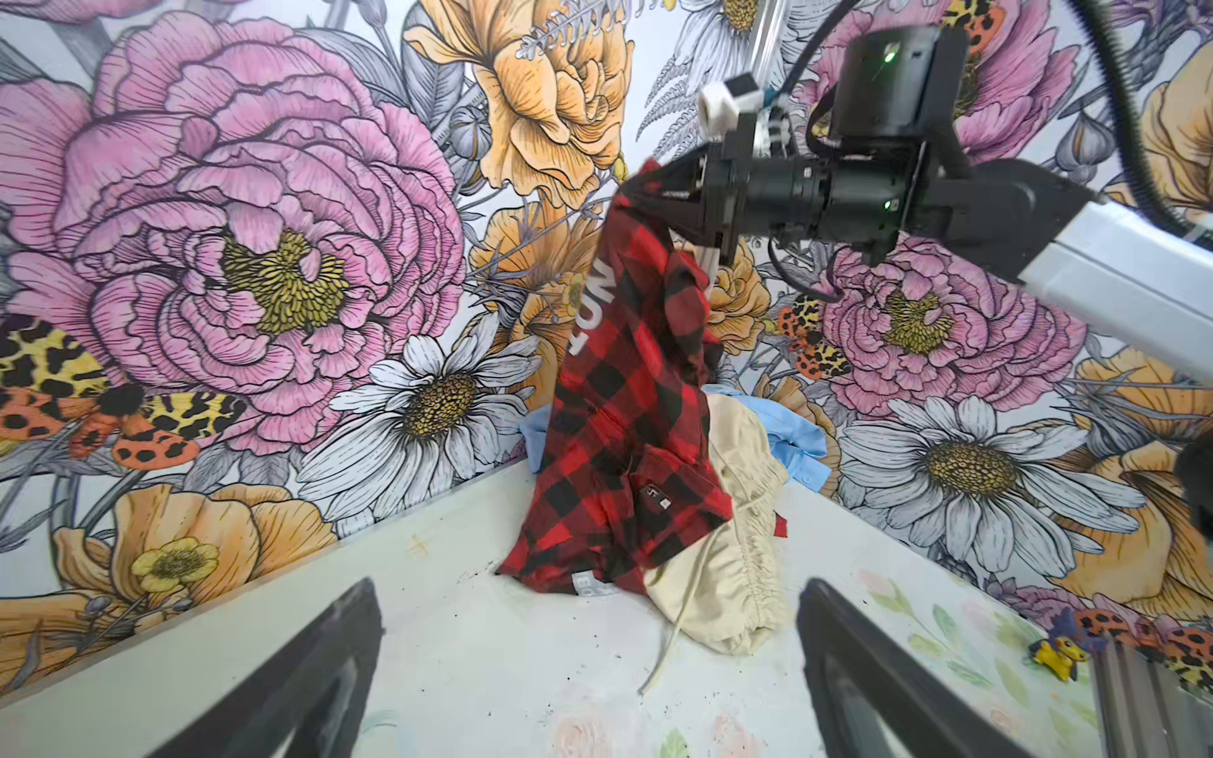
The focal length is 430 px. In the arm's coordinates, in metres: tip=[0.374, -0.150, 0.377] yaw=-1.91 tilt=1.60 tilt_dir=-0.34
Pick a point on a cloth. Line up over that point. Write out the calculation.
Cloth: pixel (629, 496)
Where the gripper would land: below the picture
Error right in the picture ≈ 0.073 m
Error up in the picture ≈ 0.282 m
Picture right, in the arm's axes = (cos(yaw), sin(yaw)) = (cos(-1.91), sin(-1.91)) = (-0.333, -0.943)
Picture up, in the arm's axes = (-sin(yaw), cos(yaw)) = (0.943, -0.333)
Move = error right · picture right + error up · picture up = 0.073 · (-0.333, -0.943) + 0.282 · (0.943, -0.333) = (0.242, -0.163) m
Goal = tip + move = (0.374, -0.150) + (0.242, -0.163) = (0.616, -0.313) m
Length of the move = √(0.242² + (-0.163)²) = 0.292 m
Already lined up (within 0.02 m)? 0.292 ≥ 0.02, so no
